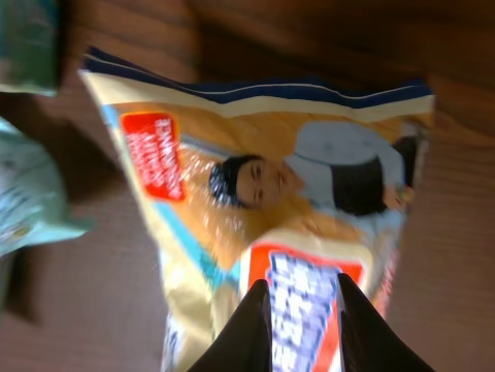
Operator: My hand camera: how far up or down to the green packet at (11, 25) from my aim? (in centimeters) Round it. Write numbers in words.
Robot: up: seven centimetres
Operator: With 10 centimetres more along my pointing direction, would I still be short of the green packet at (11, 25)? True or false?
Robot: false
Operator: Where does the green packet at (11, 25) sit, left or right, with respect to the gripper?
Robot: left
